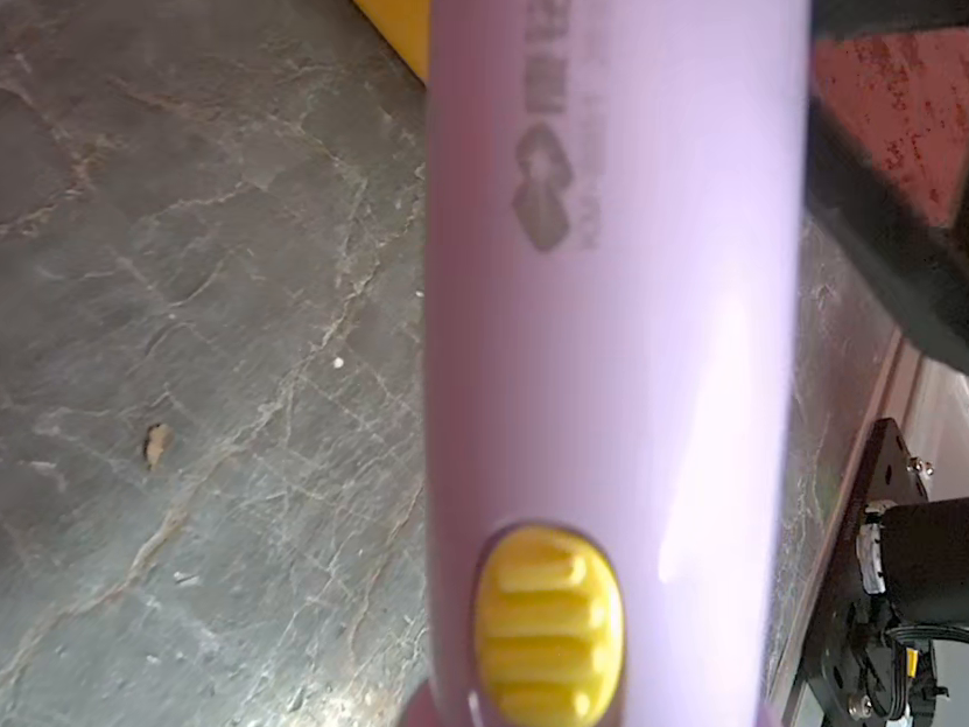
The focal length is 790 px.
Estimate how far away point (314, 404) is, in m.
0.213
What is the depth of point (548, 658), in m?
0.062
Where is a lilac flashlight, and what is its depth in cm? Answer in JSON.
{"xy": [613, 252], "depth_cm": 6.1}
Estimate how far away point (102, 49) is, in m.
0.191
